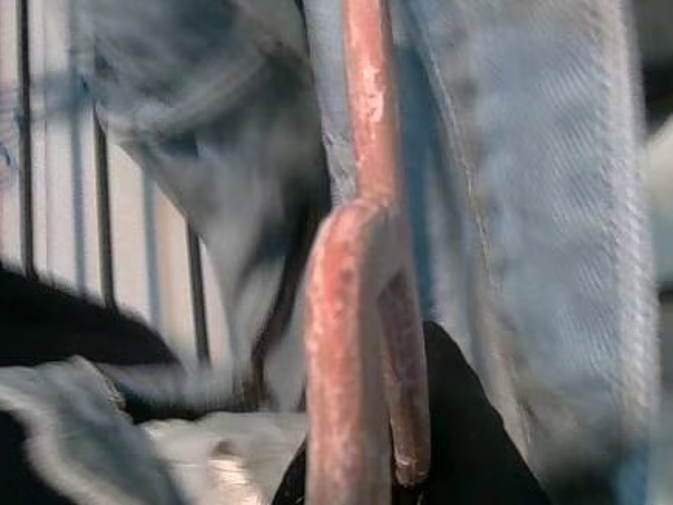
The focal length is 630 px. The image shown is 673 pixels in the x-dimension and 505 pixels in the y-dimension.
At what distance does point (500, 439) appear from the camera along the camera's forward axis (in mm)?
68

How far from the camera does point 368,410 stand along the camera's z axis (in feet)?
0.17

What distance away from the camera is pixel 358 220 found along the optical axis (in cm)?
5.7

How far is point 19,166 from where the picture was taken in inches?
35.15

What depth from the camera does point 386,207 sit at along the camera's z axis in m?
0.06
